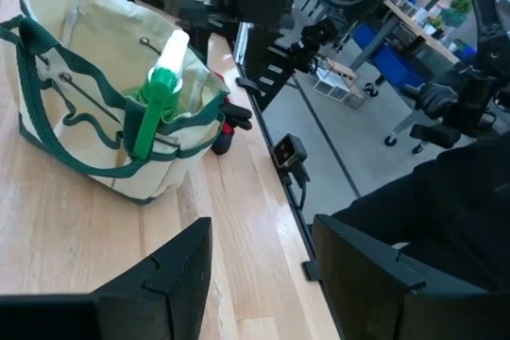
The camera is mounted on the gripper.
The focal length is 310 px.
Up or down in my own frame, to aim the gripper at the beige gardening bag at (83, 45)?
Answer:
up
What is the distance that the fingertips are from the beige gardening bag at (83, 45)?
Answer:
0.320 meters
